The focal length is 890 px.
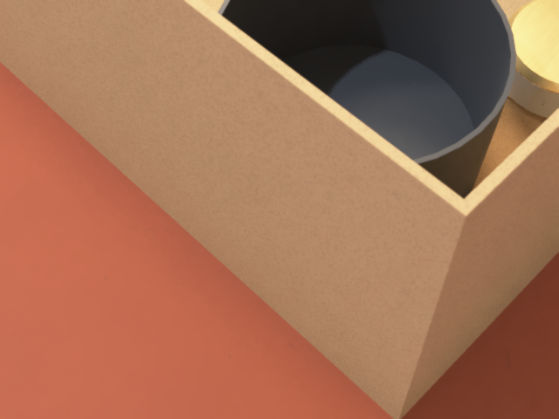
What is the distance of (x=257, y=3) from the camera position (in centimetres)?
54.7

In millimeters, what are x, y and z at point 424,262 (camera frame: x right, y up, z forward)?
(55, -20, 340)

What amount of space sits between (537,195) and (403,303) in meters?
0.071

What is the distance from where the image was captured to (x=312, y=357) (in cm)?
50.5

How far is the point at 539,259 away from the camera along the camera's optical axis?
0.497 m

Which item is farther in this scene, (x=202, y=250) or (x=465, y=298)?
(x=202, y=250)

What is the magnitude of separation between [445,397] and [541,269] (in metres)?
0.100

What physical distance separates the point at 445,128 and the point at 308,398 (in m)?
0.201

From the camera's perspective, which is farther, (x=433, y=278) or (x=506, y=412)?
(x=506, y=412)

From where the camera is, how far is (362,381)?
48.5 cm

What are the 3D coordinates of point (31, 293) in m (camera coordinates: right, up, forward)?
(-0.147, -0.050, 0.528)

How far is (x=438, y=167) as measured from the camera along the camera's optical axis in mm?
467

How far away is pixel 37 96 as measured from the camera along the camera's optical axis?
60.4cm

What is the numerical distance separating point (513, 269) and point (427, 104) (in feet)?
0.570

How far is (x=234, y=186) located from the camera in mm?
439

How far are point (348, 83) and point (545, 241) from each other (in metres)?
0.189

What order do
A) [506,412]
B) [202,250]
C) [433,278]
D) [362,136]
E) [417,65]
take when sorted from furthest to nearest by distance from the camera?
[417,65]
[202,250]
[506,412]
[433,278]
[362,136]

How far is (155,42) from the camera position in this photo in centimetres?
39.6

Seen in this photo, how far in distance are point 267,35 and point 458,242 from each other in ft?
0.986

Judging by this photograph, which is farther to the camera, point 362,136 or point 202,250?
point 202,250

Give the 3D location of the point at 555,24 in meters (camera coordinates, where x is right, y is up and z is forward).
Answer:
(0.180, 0.121, 0.583)

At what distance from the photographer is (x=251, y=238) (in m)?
0.470

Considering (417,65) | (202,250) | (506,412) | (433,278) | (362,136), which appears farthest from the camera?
(417,65)
